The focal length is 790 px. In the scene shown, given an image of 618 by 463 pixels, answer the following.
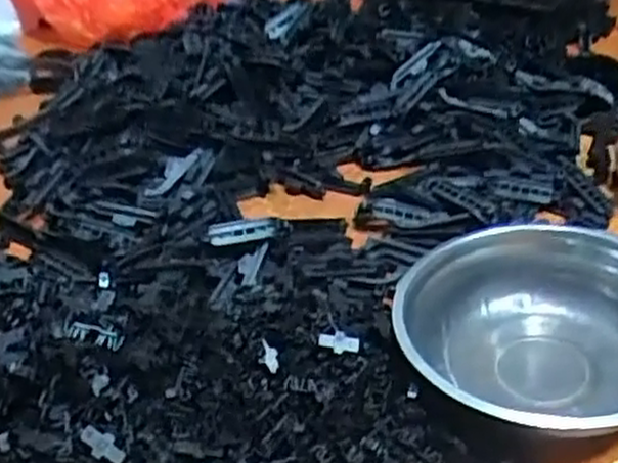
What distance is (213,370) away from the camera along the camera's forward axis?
1.657 ft

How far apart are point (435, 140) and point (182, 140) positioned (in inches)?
9.99

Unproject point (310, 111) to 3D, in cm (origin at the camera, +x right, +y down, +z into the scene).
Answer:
(0.2, -12.2, 82.4)

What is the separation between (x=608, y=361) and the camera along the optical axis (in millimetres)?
544

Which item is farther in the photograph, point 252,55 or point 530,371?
point 252,55

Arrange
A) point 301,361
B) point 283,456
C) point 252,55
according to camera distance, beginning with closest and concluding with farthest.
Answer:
point 283,456 → point 301,361 → point 252,55

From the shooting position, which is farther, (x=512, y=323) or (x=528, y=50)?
(x=528, y=50)

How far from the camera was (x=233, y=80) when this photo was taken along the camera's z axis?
84.9 centimetres

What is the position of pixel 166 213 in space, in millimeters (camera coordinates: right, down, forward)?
(-124, -15, 702)

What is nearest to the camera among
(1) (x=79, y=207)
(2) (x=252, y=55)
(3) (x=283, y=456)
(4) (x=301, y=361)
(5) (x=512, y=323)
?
(3) (x=283, y=456)

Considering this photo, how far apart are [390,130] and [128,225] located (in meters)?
0.284

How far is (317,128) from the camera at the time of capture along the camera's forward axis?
0.821 m

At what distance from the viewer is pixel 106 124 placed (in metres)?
0.834

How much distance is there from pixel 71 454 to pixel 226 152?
0.425 metres

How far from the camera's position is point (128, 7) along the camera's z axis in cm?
114.4

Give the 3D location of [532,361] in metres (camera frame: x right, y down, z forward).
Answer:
(0.163, 0.095, 0.564)

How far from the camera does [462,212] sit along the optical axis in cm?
70.4

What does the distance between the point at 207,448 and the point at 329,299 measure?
0.636ft

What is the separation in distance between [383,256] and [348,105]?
23.1 centimetres

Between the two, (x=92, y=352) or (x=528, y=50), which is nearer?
(x=92, y=352)

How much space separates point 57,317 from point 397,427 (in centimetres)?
21.7

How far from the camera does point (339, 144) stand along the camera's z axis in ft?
2.702

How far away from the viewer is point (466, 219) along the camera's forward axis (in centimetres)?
70.1
